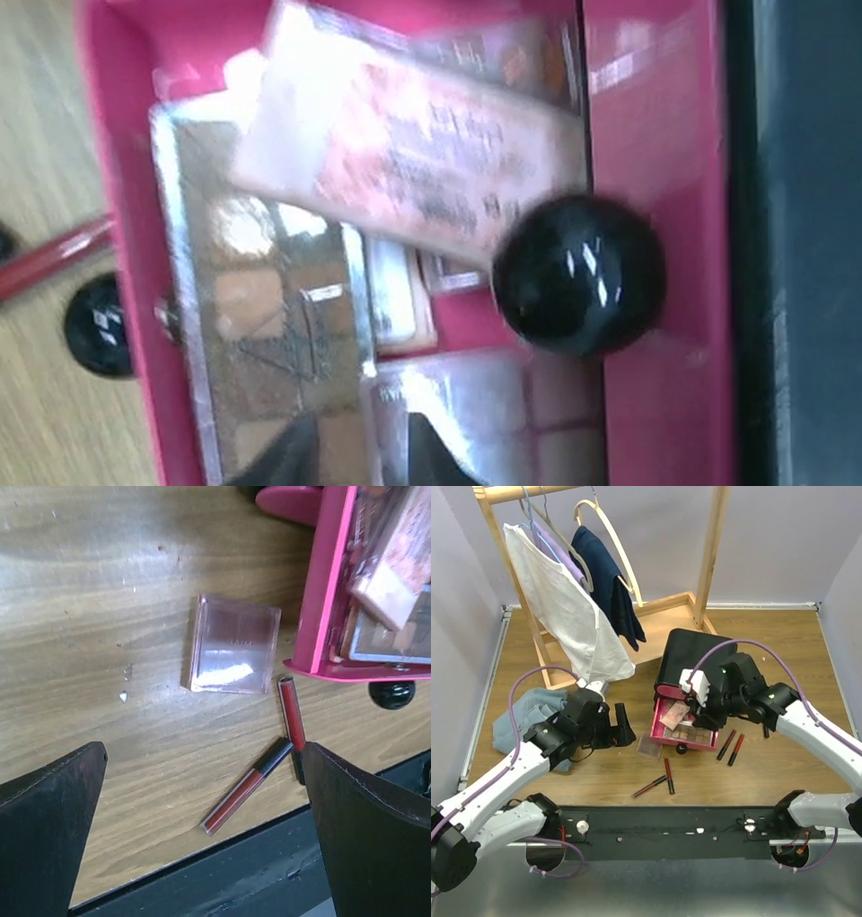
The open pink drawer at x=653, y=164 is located 7.5 cm from the end effector's fingertips.
